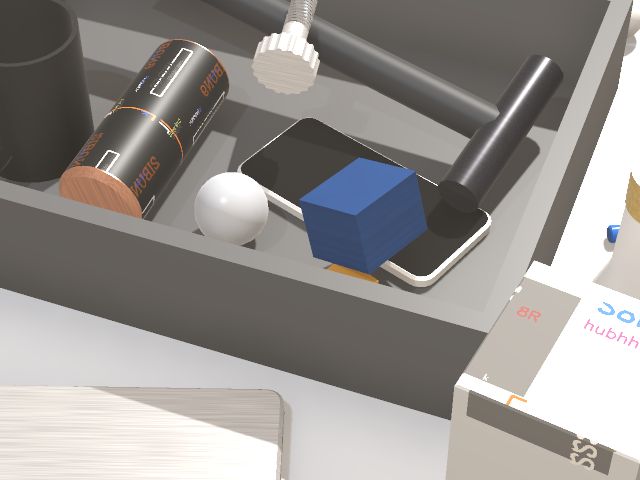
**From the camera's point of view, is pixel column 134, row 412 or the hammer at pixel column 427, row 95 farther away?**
The hammer at pixel column 427, row 95 is further.

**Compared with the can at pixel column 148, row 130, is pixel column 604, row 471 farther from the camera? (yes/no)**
No.

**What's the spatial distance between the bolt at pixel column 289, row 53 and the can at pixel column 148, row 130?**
roughly 9.3 centimetres

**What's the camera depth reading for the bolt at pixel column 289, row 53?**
Somewhere near 84.9 centimetres.

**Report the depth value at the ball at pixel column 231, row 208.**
The depth is 82.3 centimetres.

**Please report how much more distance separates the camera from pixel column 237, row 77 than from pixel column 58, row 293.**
14.6 centimetres behind.

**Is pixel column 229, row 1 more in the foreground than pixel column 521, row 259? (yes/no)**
No.

